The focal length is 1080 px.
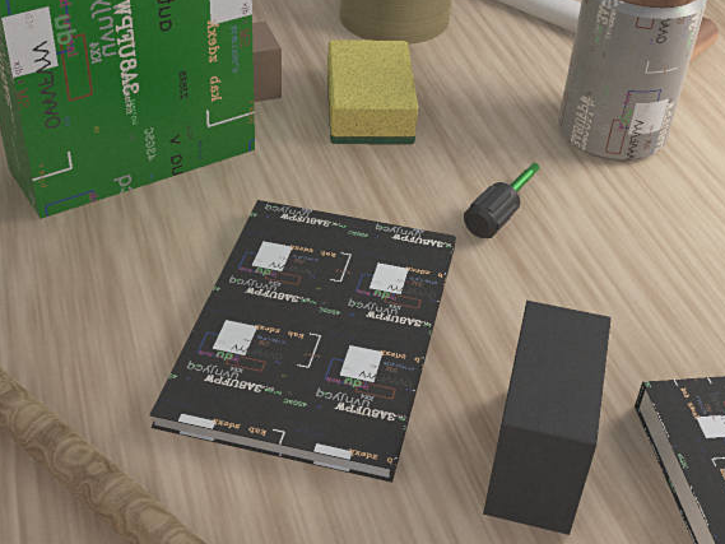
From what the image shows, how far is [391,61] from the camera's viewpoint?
839 mm

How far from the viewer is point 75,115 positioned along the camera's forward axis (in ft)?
2.28

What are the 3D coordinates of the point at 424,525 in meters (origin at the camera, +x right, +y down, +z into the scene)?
(0.032, 0.131, 0.560)

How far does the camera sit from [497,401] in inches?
24.65

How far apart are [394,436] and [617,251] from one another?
0.770 feet

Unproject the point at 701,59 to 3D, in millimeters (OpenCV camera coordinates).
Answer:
(287, -180, 929)

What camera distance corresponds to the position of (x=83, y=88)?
687 mm

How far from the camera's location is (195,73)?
2.392 feet

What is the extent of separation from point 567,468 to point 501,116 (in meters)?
0.39

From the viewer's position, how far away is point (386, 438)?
1.925 feet

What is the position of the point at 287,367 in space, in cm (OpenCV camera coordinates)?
(-4.3, 5.5, 62.2)

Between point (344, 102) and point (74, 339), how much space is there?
273 millimetres

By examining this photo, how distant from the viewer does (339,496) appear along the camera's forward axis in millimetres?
570

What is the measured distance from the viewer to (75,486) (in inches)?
21.39

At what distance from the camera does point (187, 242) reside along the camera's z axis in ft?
2.36
